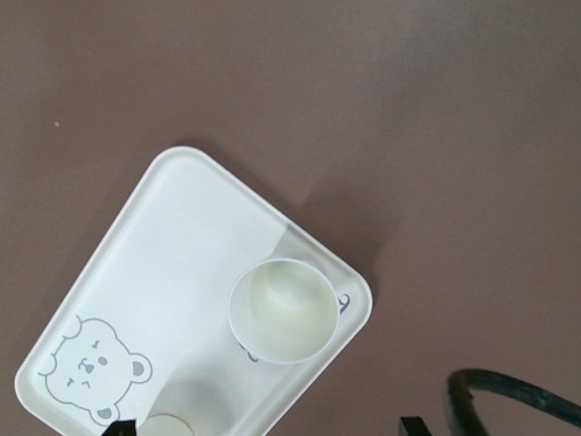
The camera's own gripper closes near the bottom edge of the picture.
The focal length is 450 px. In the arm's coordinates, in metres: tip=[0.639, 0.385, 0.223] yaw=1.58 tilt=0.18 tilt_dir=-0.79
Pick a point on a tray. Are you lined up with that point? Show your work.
Tray: pixel (138, 344)
Where the gripper would land: (314, 272)
Error right in the image ≈ -0.166 m
Error up in the image ≈ -0.073 m
Image right, in the arm's axes = (cos(yaw), sin(yaw)) = (cos(1.58), sin(1.58)) = (-0.009, 1.000)
Image up, in the arm's axes = (-sin(yaw), cos(yaw)) = (-1.000, -0.009)
Move = error right * image right + error up * image up = -0.166 * (-0.009, 1.000) + (-0.073) * (-1.000, -0.009) = (0.074, -0.165) m
Target = tip + move = (0.639, 0.385) + (0.074, -0.165) = (0.713, 0.220) m
Length of the move = sqrt(0.074^2 + (-0.165)^2) = 0.181 m
Lined up (within 0.02 m)? 0.181 >= 0.02, so no
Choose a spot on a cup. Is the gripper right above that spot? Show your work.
Cup: pixel (283, 302)
Where the gripper would land: (314, 272)
Error right in the image ≈ -0.027 m
Error up in the image ≈ -0.028 m
Image right, in the arm's axes = (cos(yaw), sin(yaw)) = (cos(1.58), sin(1.58)) = (-0.009, 1.000)
Image up, in the arm's axes = (-sin(yaw), cos(yaw)) = (-1.000, -0.009)
Move = error right * image right + error up * image up = -0.027 * (-0.009, 1.000) + (-0.028) * (-1.000, -0.009) = (0.028, -0.027) m
Target = tip + move = (0.639, 0.385) + (0.028, -0.027) = (0.667, 0.358) m
Length of the move = sqrt(0.028^2 + (-0.027)^2) = 0.039 m
Lined up (within 0.02 m)? 0.039 >= 0.02, so no
